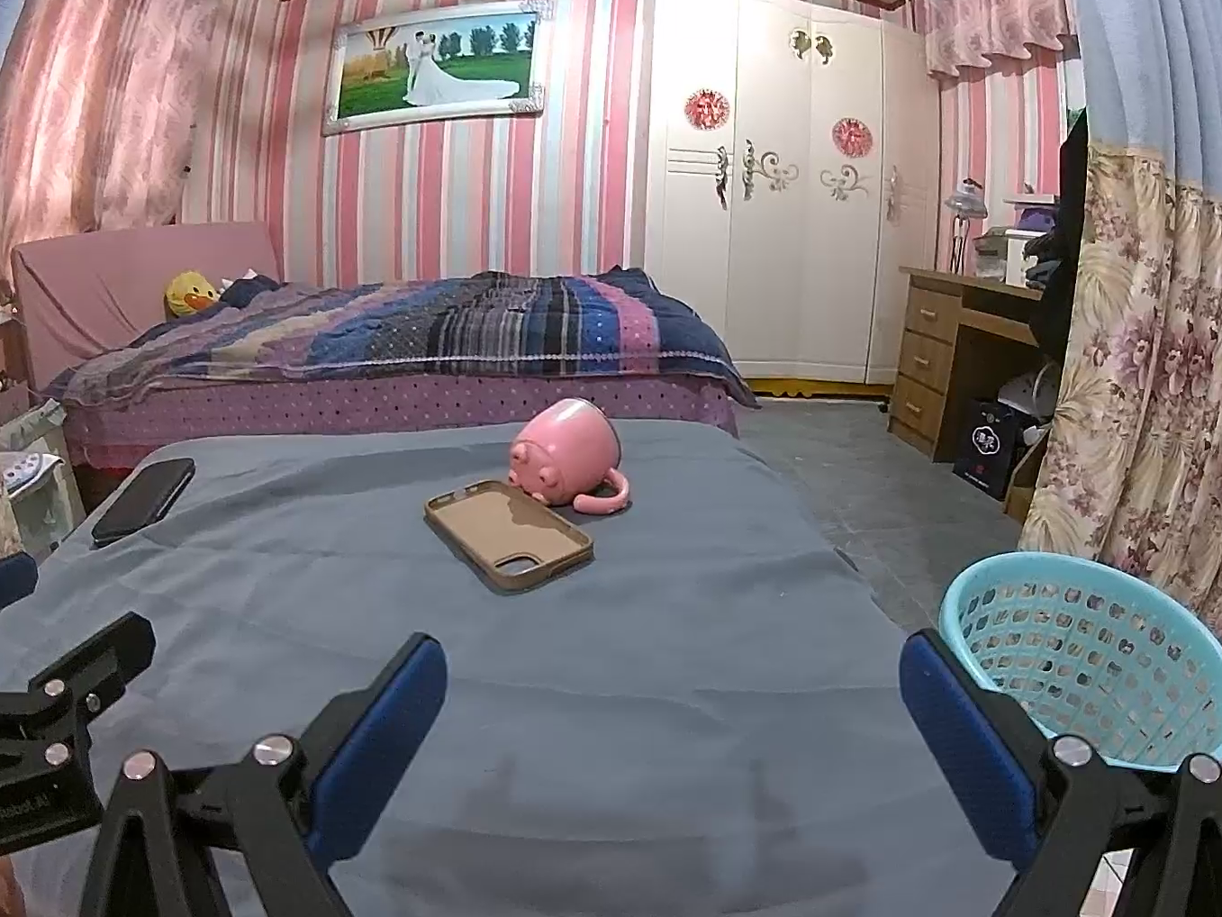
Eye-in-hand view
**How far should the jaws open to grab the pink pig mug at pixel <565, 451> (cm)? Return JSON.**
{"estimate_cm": 9.1}

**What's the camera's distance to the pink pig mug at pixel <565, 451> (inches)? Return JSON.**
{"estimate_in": 16.6}

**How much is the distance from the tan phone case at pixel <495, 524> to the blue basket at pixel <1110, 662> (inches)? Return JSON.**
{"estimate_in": 20.7}

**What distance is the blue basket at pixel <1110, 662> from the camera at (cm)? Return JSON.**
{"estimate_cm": 34.1}

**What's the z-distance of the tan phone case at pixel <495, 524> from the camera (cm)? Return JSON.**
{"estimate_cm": 40.3}

